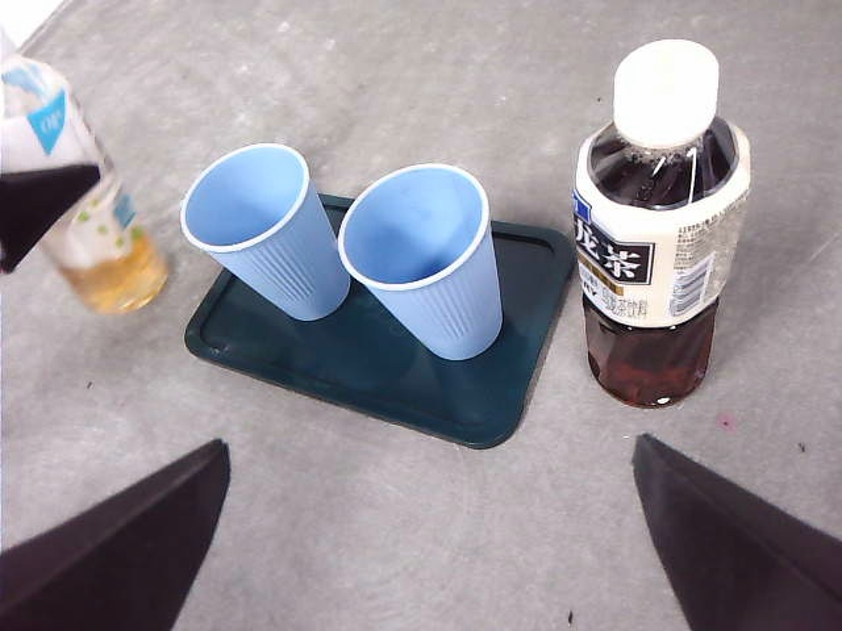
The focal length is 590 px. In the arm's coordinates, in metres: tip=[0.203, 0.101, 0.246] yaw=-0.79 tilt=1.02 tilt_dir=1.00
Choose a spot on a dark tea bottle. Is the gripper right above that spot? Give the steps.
Dark tea bottle: pixel (665, 174)
Where the gripper would land: (573, 620)
Offset right in the image: about 0.067 m
Offset up in the image: about 0.106 m
Image right, in the arm's axes = (cos(yaw), sin(yaw)) = (cos(-0.79), sin(-0.79)) = (0.704, -0.710)
Image up, in the arm's axes = (-sin(yaw), cos(yaw)) = (0.710, 0.704)
Move = offset right * image right + offset up * image up = 0.067 * (0.704, -0.710) + 0.106 * (0.710, 0.704) = (0.122, 0.027) m
Goal = tip + move = (0.203, 0.101) + (0.122, 0.027) = (0.325, 0.128) m
Length of the move = sqrt(0.122^2 + 0.027^2) = 0.125 m
Lined up (within 0.02 m)? 0.125 >= 0.02, so no
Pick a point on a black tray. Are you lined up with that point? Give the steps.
Black tray: pixel (351, 358)
Where the gripper would land: (573, 620)
Offset right in the image: about -0.127 m
Offset up in the image: about 0.162 m
Image right, in the arm's axes = (cos(yaw), sin(yaw)) = (cos(-0.79), sin(-0.79)) = (0.704, -0.710)
Image up, in the arm's axes = (-sin(yaw), cos(yaw)) = (0.710, 0.704)
Move = offset right * image right + offset up * image up = -0.127 * (0.704, -0.710) + 0.162 * (0.710, 0.704) = (0.026, 0.204) m
Goal = tip + move = (0.203, 0.101) + (0.026, 0.204) = (0.229, 0.305) m
Length of the move = sqrt(0.026^2 + 0.204^2) = 0.206 m
Lined up (within 0.02 m)? 0.206 >= 0.02, so no
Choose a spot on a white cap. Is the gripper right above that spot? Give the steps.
White cap: pixel (667, 79)
Where the gripper would land: (573, 620)
Offset right in the image: about 0.071 m
Offset up in the image: about 0.123 m
Image right, in the arm's axes = (cos(yaw), sin(yaw)) = (cos(-0.79), sin(-0.79)) = (0.704, -0.710)
Image up, in the arm's axes = (-sin(yaw), cos(yaw)) = (0.710, 0.704)
Move = offset right * image right + offset up * image up = 0.071 * (0.704, -0.710) + 0.123 * (0.710, 0.704) = (0.137, 0.036) m
Goal = tip + move = (0.203, 0.101) + (0.137, 0.036) = (0.340, 0.137) m
Length of the move = sqrt(0.137^2 + 0.036^2) = 0.142 m
Lined up (within 0.02 m)? 0.142 >= 0.02, so no
